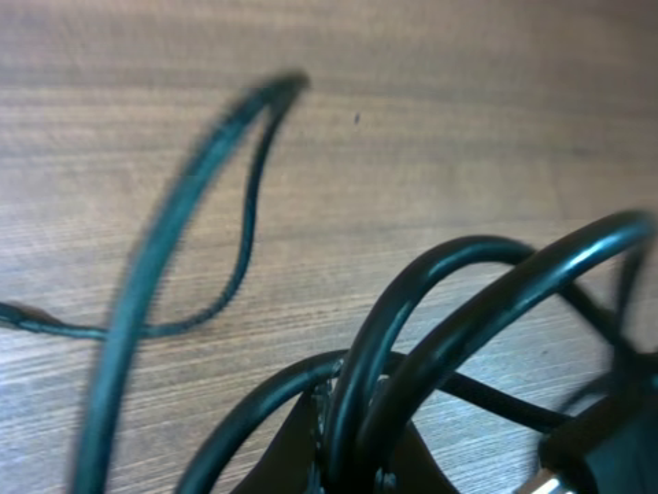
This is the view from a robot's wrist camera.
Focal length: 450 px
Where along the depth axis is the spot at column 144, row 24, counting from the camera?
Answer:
27.6 centimeters
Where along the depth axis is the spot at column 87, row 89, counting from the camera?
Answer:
25.3 centimeters
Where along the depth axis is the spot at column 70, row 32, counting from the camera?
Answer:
26.0 centimeters
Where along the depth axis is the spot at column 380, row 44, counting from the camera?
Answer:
33.3 centimeters
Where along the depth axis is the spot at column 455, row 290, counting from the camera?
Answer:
28.8 centimeters
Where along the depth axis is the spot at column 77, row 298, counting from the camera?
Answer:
22.1 centimeters
